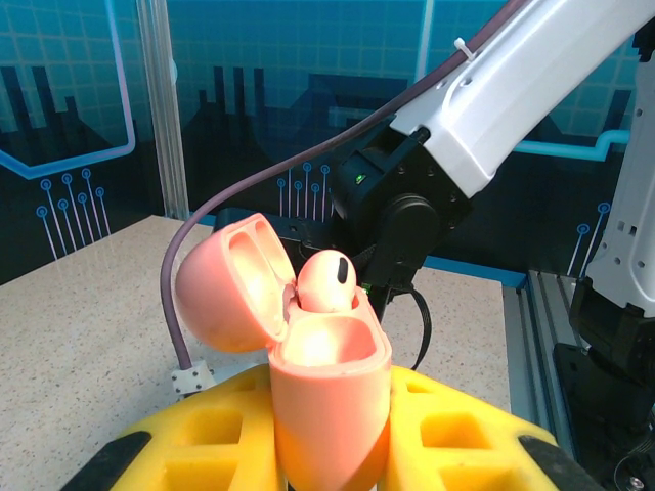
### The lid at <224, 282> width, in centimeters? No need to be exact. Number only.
2

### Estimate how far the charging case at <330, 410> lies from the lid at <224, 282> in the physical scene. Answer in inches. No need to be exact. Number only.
1

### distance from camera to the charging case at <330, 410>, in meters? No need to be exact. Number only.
0.06

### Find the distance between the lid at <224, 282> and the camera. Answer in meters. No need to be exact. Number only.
0.06

